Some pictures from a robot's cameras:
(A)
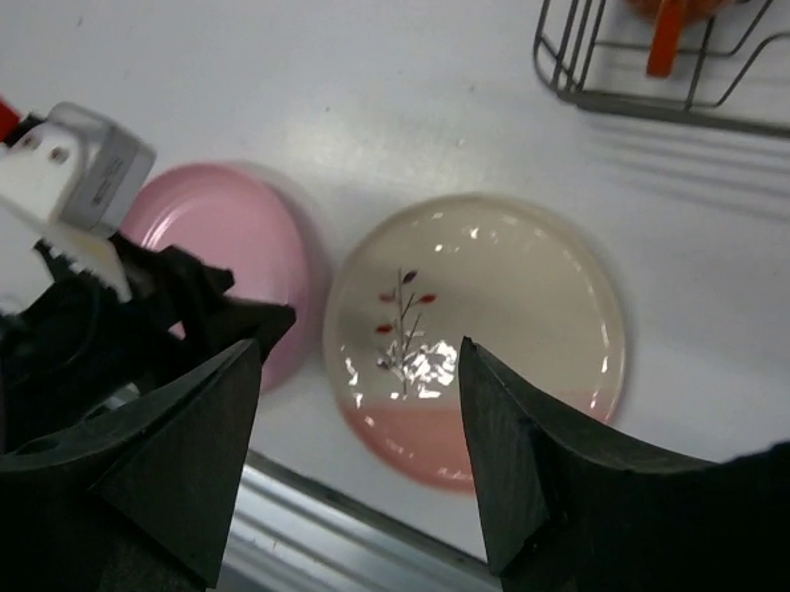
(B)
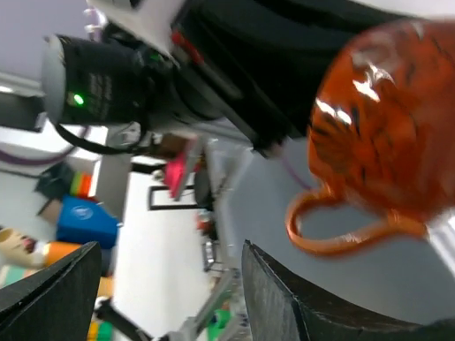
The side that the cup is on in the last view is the right.
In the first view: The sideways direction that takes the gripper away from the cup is left.
